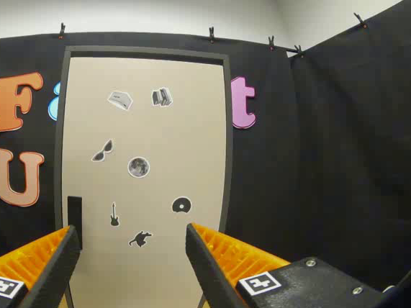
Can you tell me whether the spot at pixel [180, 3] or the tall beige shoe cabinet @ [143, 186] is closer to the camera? the tall beige shoe cabinet @ [143, 186]
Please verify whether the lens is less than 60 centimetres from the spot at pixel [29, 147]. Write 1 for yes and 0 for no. 0
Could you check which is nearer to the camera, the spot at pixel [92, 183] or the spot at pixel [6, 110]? the spot at pixel [92, 183]
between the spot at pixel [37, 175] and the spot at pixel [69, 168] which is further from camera the spot at pixel [37, 175]
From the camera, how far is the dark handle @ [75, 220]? 40 centimetres
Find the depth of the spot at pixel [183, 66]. 48 centimetres
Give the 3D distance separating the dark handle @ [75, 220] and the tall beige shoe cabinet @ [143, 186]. 16 centimetres
